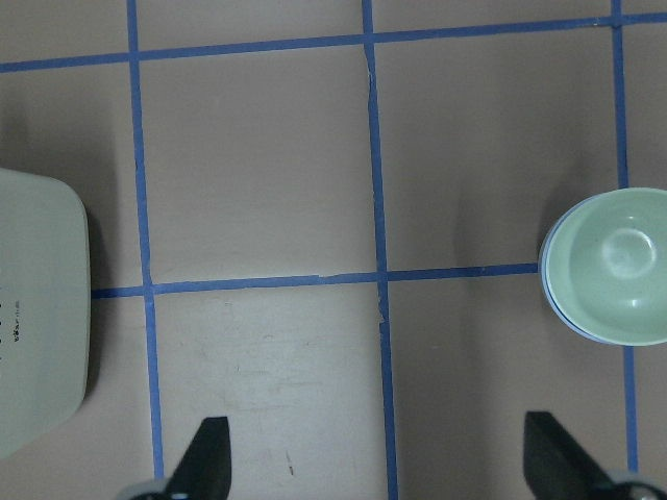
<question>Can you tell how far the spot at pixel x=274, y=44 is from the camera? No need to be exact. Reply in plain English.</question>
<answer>Depth: 49 centimeters.</answer>
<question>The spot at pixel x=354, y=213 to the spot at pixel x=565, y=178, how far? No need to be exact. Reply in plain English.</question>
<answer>About 21 centimeters, straight-line.</answer>
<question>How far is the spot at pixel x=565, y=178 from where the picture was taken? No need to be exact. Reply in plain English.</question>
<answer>The depth is 48 centimeters.</answer>
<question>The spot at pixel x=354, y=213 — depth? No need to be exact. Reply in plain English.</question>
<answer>Around 49 centimeters.</answer>
